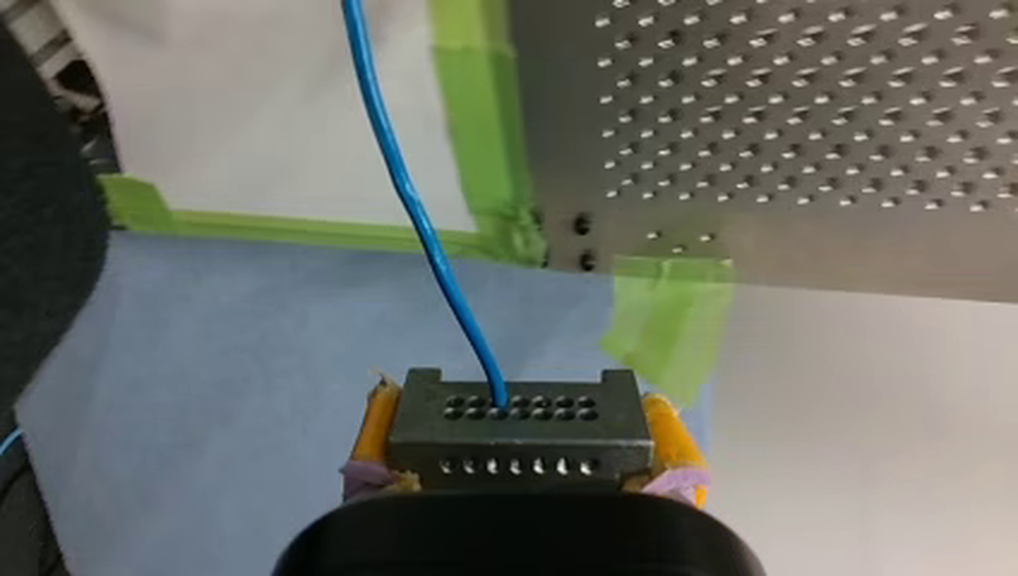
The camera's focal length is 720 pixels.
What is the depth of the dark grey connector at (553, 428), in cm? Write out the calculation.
Actual span ≈ 4.1 cm
Edges: (390, 428), (649, 428)
Span in the image = 649 - 390 = 259 px
Depth = focal length · actual span / span in the image = 720 · 4.1 / 259 = 11.4 cm
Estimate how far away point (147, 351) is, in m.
0.656
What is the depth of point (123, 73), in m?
0.456
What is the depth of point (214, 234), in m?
0.544
